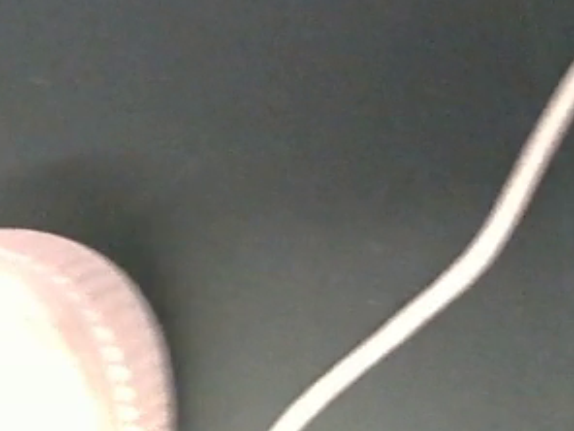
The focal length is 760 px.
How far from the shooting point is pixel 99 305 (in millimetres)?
187

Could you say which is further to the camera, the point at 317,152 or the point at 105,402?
the point at 317,152

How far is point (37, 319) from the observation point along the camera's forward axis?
0.177 metres

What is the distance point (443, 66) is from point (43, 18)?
0.395 ft

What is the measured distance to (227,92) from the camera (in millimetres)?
213

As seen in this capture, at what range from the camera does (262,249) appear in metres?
0.208

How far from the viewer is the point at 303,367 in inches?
8.02

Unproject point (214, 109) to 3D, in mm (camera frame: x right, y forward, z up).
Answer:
(-20, 214, 29)

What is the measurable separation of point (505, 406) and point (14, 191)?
154mm

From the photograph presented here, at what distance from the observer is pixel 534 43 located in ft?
0.619

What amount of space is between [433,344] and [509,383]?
2.1cm

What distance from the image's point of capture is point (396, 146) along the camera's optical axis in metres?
0.198

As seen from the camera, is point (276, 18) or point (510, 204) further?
point (276, 18)

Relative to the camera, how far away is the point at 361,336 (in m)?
0.199

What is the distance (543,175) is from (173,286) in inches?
4.11

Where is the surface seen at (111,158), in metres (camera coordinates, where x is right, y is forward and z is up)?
(-0.051, 0.222, 0.016)

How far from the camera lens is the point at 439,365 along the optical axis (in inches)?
7.60

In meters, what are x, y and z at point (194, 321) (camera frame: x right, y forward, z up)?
(-0.026, 0.213, -0.030)

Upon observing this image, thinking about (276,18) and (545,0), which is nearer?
(545,0)

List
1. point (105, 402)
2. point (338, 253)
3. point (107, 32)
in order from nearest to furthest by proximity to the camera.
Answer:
point (105, 402) < point (338, 253) < point (107, 32)

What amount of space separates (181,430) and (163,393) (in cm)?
2.1

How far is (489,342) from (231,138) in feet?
0.289

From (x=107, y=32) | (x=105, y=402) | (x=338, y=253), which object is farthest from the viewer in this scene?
(x=107, y=32)
